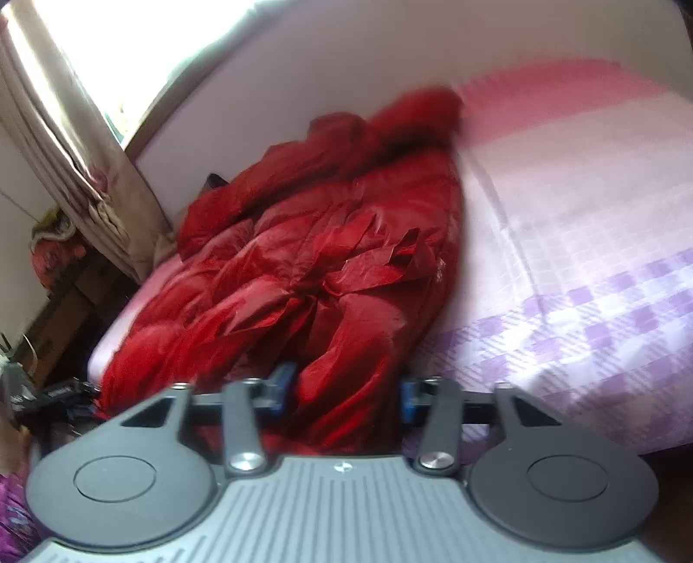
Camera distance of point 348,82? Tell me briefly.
Roughly 57 cm from the viewpoint.
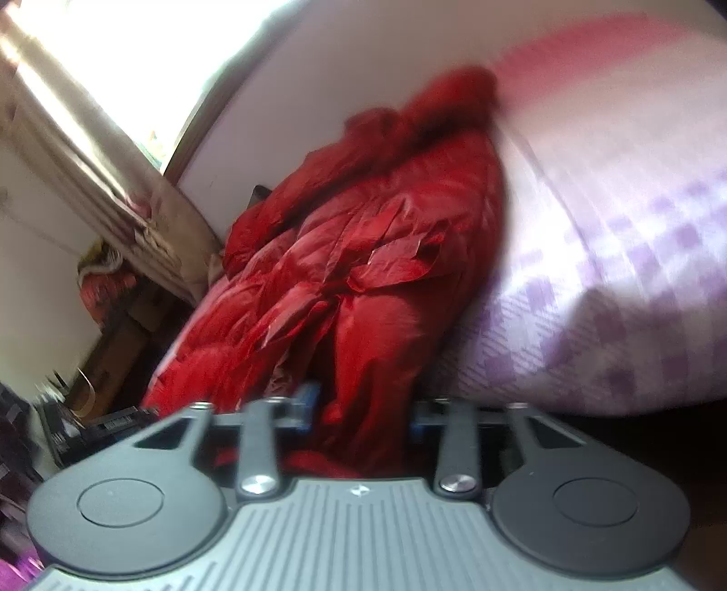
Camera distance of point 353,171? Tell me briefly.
Roughly 38 cm from the viewpoint.
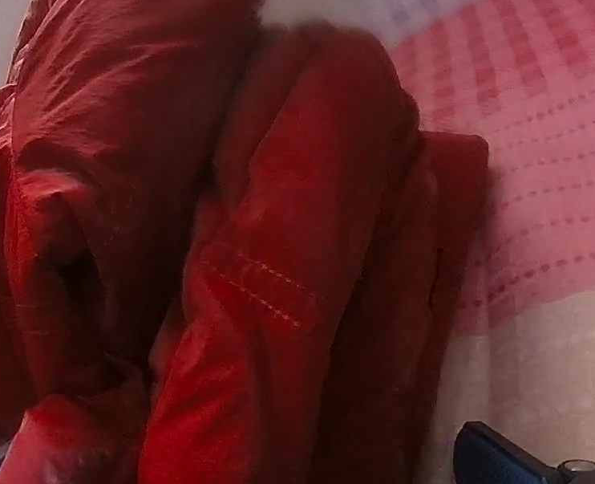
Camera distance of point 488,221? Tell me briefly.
Roughly 22 cm from the viewpoint.
